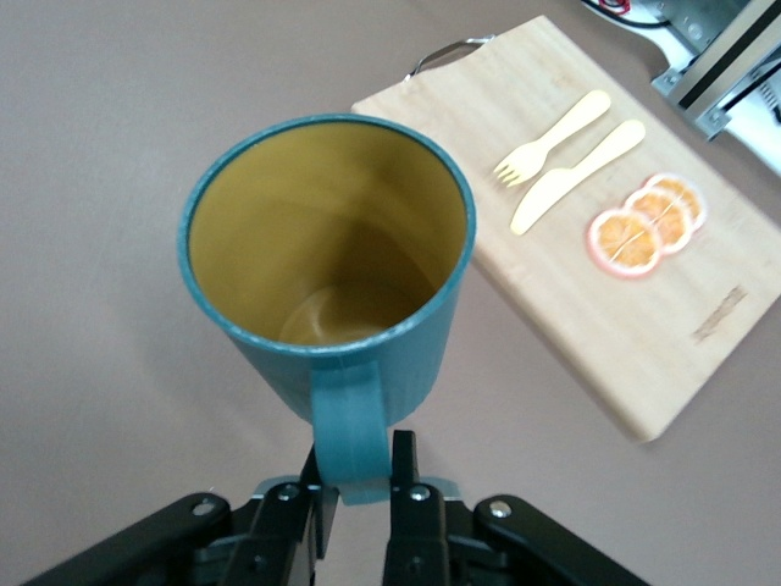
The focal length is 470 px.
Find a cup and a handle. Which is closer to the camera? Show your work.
Cup: at (326, 238), depth ≈ 19.4 cm
Handle: at (348, 405), depth ≈ 12.0 cm
Comparison: 12.0 < 19.4
Closer to the camera: handle
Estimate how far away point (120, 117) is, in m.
0.36
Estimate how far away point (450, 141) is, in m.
0.38
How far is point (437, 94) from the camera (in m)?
0.40
